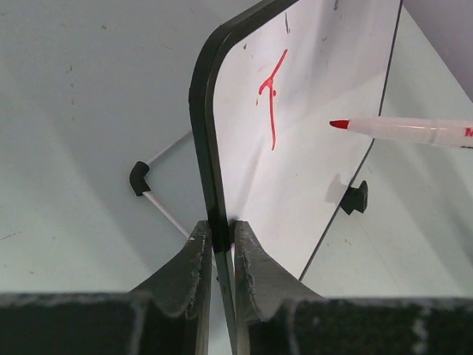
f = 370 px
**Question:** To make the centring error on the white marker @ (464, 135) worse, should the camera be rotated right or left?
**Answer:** left

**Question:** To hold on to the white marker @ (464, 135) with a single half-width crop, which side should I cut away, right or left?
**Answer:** left

